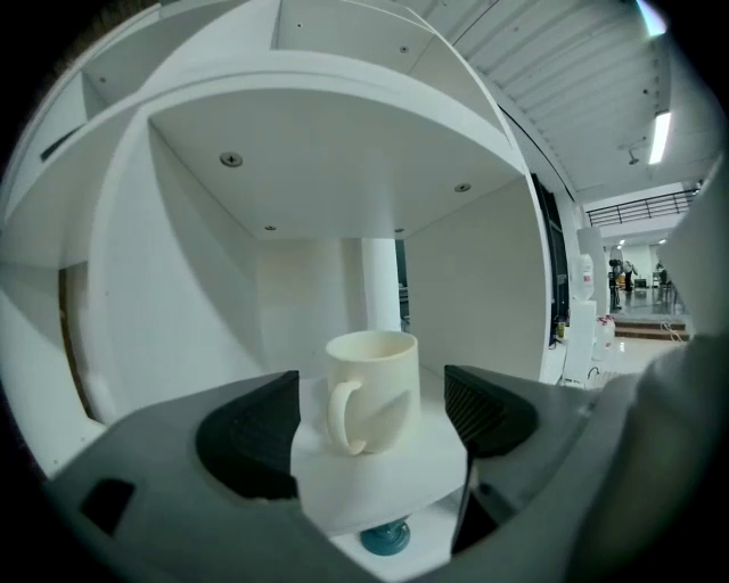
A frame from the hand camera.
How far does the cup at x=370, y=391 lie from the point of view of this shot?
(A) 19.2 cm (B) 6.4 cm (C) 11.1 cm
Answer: (C)
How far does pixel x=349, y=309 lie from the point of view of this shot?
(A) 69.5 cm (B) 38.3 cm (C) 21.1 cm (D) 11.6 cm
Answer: (B)
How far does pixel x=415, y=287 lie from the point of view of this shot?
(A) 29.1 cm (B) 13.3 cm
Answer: (A)
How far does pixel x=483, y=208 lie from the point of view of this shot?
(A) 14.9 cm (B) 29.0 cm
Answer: (A)
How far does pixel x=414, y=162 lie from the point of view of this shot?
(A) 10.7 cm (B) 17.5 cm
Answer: (A)
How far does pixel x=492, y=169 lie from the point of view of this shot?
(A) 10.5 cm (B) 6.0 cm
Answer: (A)
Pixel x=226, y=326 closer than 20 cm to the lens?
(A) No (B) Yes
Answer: (B)
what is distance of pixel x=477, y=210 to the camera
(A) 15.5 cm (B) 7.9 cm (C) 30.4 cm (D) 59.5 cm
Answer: (A)
